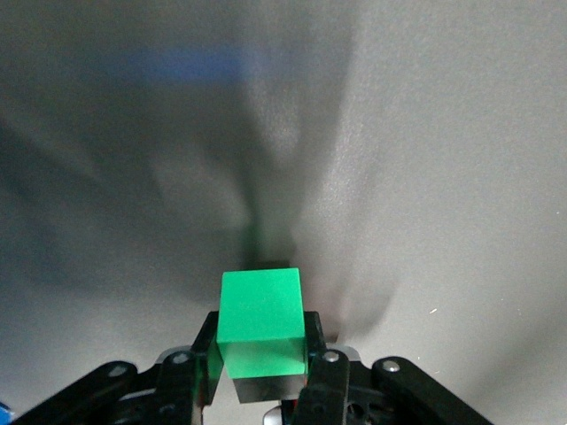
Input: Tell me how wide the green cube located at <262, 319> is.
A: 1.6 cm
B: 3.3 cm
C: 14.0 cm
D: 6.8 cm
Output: B
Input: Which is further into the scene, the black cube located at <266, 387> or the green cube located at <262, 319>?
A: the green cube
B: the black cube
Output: B
